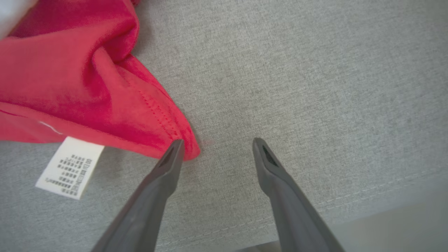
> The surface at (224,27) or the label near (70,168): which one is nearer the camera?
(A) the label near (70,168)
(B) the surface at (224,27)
A
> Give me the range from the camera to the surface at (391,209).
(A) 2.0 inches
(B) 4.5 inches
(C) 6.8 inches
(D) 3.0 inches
B
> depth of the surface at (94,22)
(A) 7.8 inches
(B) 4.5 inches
B
